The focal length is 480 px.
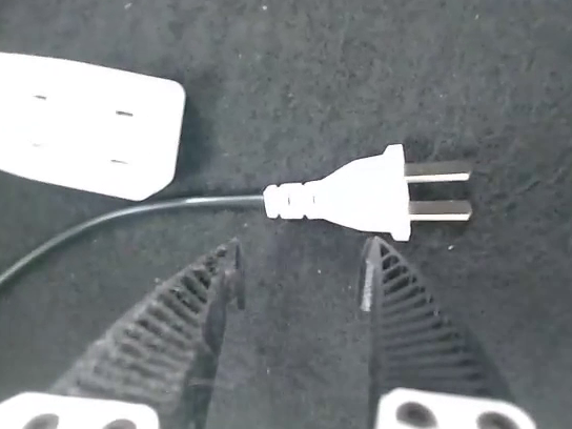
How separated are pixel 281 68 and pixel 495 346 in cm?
9.9

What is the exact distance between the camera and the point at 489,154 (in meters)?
0.13

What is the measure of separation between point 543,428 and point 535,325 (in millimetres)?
34

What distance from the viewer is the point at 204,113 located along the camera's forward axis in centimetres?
13.0

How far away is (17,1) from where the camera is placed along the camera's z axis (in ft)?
0.41

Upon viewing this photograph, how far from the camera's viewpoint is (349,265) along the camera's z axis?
5.44 inches

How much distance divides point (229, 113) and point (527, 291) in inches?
3.79

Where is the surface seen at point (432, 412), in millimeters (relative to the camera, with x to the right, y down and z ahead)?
(23, 31, 76)

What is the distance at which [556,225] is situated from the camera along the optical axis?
0.13 metres

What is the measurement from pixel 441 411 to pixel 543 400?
89 millimetres

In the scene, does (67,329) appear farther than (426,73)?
Yes

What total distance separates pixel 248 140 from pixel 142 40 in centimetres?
3.9

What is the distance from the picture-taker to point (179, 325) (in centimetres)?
9.7

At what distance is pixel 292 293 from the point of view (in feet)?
0.47

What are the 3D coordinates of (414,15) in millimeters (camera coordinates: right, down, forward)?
(32, -50, 119)

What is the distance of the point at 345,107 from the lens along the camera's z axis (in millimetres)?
126

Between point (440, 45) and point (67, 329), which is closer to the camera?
point (440, 45)

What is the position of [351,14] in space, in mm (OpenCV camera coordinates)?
(17, -51, 120)

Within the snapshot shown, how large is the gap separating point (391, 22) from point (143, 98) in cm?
6.5

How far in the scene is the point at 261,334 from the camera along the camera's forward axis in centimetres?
14.7

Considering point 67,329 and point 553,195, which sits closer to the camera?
point 553,195
